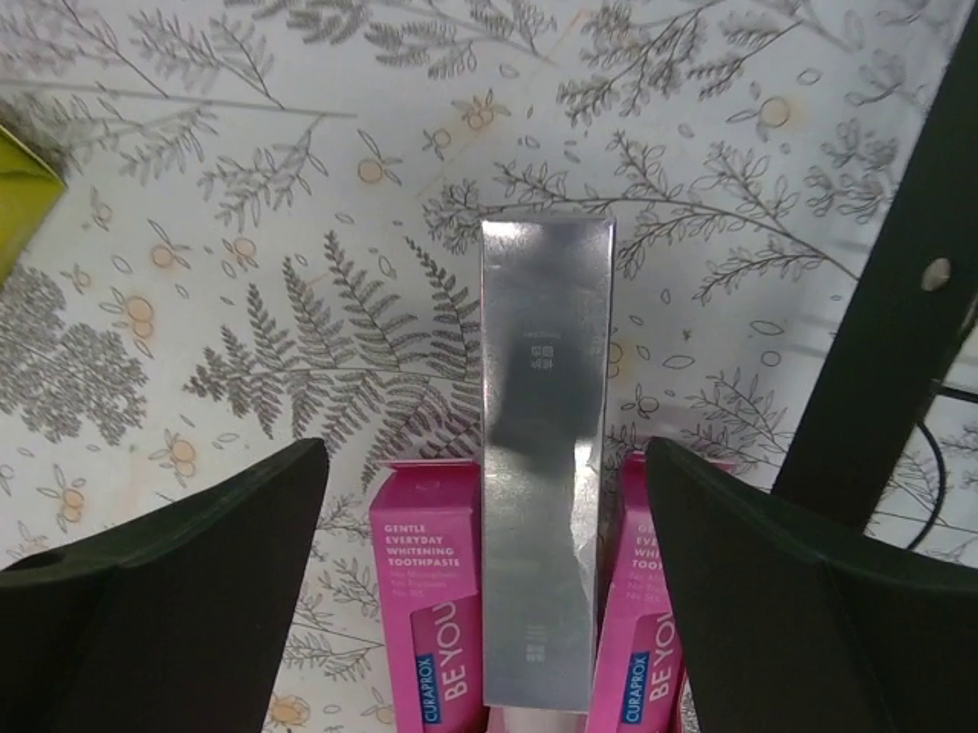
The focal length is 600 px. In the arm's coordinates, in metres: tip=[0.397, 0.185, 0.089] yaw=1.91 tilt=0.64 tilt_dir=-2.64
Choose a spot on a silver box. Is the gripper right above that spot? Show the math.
Silver box: at (547, 266)
Going straight down, the gripper lands at: (498, 410)
Offset right in the picture ~ 0.014 m
Offset up in the picture ~ 0.043 m
Picture right, in the arm's axes = (cos(yaw), sin(yaw)) = (cos(1.91), sin(1.91)) = (-0.333, 0.943)
Picture up, in the arm's axes = (-sin(yaw), cos(yaw)) = (-0.943, -0.333)
Move = offset right * picture right + offset up * picture up = 0.014 * (-0.333, 0.943) + 0.043 * (-0.943, -0.333) = (-0.045, -0.001) m
Goal = tip + move = (0.397, 0.185) + (-0.045, -0.001) = (0.352, 0.184) m
Distance to move = sqrt((-0.045)**2 + (-0.001)**2) = 0.045 m
Lined up (within 0.02 m)? 0.045 >= 0.02, so no
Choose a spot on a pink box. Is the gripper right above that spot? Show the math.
Pink box: at (425, 507)
Going straight down, the gripper lands at: (498, 410)
Offset right in the picture ~ -0.026 m
Offset up in the picture ~ -0.040 m
Picture right, in the arm's axes = (cos(yaw), sin(yaw)) = (cos(1.91), sin(1.91)) = (-0.333, 0.943)
Picture up, in the arm's axes = (-sin(yaw), cos(yaw)) = (-0.943, -0.333)
Move = offset right * picture right + offset up * picture up = -0.026 * (-0.333, 0.943) + (-0.040) * (-0.943, -0.333) = (0.046, -0.011) m
Goal = tip + move = (0.397, 0.185) + (0.046, -0.011) = (0.443, 0.174) m
Distance to move = sqrt(0.046**2 + (-0.011)**2) = 0.047 m
Lined up (within 0.02 m)? 0.047 >= 0.02, so no
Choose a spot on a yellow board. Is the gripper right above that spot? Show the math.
Yellow board: at (32, 187)
Going straight down, the gripper lands at: (498, 410)
Offset right in the picture ~ -0.168 m
Offset up in the picture ~ 0.067 m
Picture right, in the arm's axes = (cos(yaw), sin(yaw)) = (cos(1.91), sin(1.91)) = (-0.333, 0.943)
Picture up, in the arm's axes = (-sin(yaw), cos(yaw)) = (-0.943, -0.333)
Move = offset right * picture right + offset up * picture up = -0.168 * (-0.333, 0.943) + 0.067 * (-0.943, -0.333) = (-0.007, -0.181) m
Goal = tip + move = (0.397, 0.185) + (-0.007, -0.181) = (0.390, 0.004) m
Distance to move = sqrt((-0.007)**2 + (-0.181)**2) = 0.181 m
Lined up (within 0.02 m)? 0.181 >= 0.02, so no
